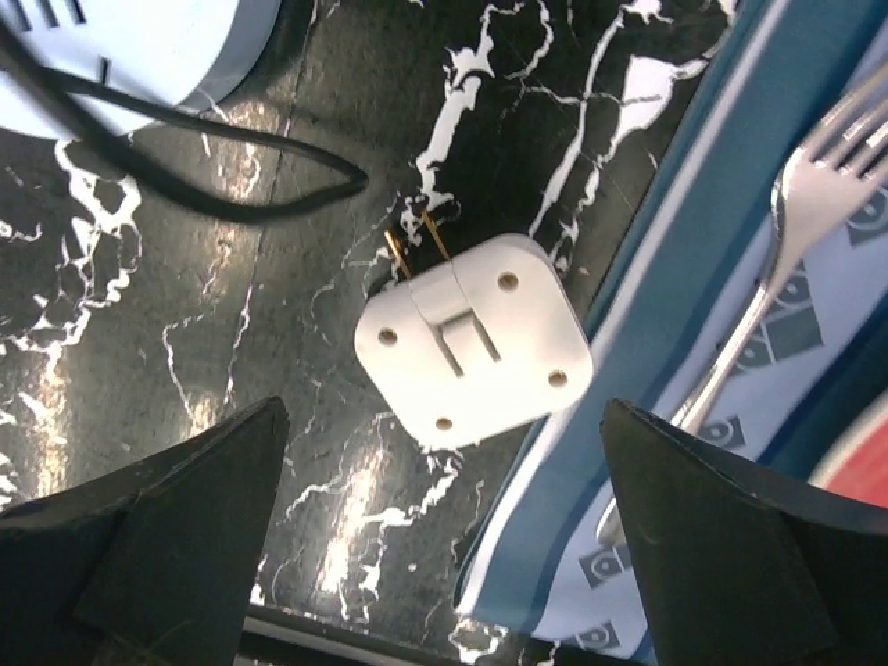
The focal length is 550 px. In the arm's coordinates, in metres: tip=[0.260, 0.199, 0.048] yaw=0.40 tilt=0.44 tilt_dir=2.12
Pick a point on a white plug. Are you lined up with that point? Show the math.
White plug: at (472, 340)
Going straight down, the gripper lands at: (448, 371)
Gap right in the image ~ 0.007 m
Gap up in the image ~ 0.010 m
Image right, in the arm's axes = (cos(yaw), sin(yaw)) = (cos(0.40), sin(0.40)) = (0.921, 0.389)
Image up, in the arm's axes = (-sin(yaw), cos(yaw)) = (-0.389, 0.921)
Move = gap right * image right + gap up * image up = 0.007 * (0.921, 0.389) + 0.010 * (-0.389, 0.921) = (0.003, 0.012) m
Target = tip + move = (0.260, 0.199) + (0.003, 0.012) = (0.263, 0.211) m
Distance to move = sqrt(0.003**2 + 0.012**2) = 0.012 m
Lined up (within 0.02 m)? 0.012 < 0.02, so yes
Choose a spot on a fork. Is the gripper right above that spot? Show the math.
Fork: at (777, 264)
Going straight down, the gripper lands at: (448, 371)
Gap right in the image ~ 0.097 m
Gap up in the image ~ 0.032 m
Image right, in the arm's axes = (cos(yaw), sin(yaw)) = (cos(0.40), sin(0.40)) = (0.921, 0.389)
Image up, in the arm's axes = (-sin(yaw), cos(yaw)) = (-0.389, 0.921)
Move = gap right * image right + gap up * image up = 0.097 * (0.921, 0.389) + 0.032 * (-0.389, 0.921) = (0.077, 0.067) m
Target = tip + move = (0.260, 0.199) + (0.077, 0.067) = (0.337, 0.266) m
Distance to move = sqrt(0.077**2 + 0.067**2) = 0.102 m
Lined up (within 0.02 m)? 0.102 >= 0.02, so no
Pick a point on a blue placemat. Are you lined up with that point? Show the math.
Blue placemat: at (652, 361)
Going straight down, the gripper lands at: (448, 371)
Gap right in the image ~ 0.066 m
Gap up in the image ~ -0.002 m
Image right, in the arm's axes = (cos(yaw), sin(yaw)) = (cos(0.40), sin(0.40)) = (0.921, 0.389)
Image up, in the arm's axes = (-sin(yaw), cos(yaw)) = (-0.389, 0.921)
Move = gap right * image right + gap up * image up = 0.066 * (0.921, 0.389) + (-0.002) * (-0.389, 0.921) = (0.062, 0.024) m
Target = tip + move = (0.260, 0.199) + (0.062, 0.024) = (0.322, 0.223) m
Distance to move = sqrt(0.062**2 + 0.024**2) = 0.066 m
Lined up (within 0.02 m)? 0.066 >= 0.02, so no
